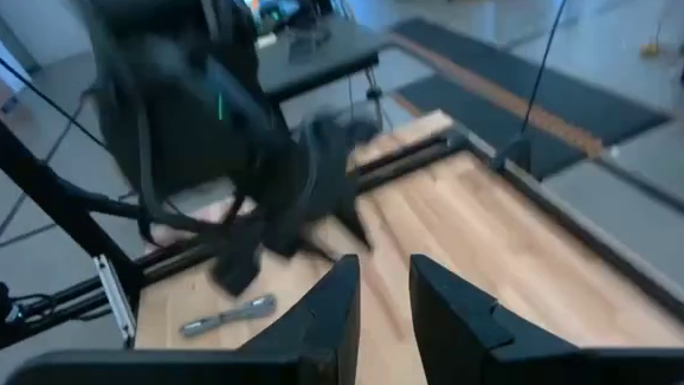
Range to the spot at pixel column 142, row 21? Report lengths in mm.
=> It's 239 mm away.
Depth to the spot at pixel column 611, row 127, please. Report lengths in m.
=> Roughly 2.063 m.
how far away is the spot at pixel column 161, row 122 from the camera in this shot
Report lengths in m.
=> 0.198 m, roughly.
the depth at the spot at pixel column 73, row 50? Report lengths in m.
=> It's 5.385 m away.
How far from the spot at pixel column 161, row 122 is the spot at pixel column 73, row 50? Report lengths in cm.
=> The distance is about 659.1 cm.
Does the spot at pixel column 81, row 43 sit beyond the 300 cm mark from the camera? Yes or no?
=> yes
